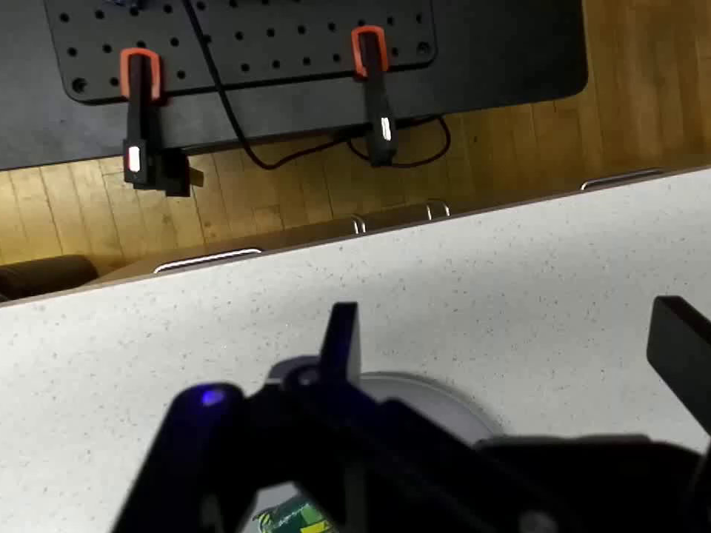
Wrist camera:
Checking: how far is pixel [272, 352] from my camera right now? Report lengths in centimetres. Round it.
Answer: 42 cm.
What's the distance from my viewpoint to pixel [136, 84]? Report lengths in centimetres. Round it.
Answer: 44 cm.
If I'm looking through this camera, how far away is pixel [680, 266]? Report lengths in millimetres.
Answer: 448 mm.
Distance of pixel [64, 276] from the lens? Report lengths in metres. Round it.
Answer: 1.14 m.
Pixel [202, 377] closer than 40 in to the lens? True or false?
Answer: True.
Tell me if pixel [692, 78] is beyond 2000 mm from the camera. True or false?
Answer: False.
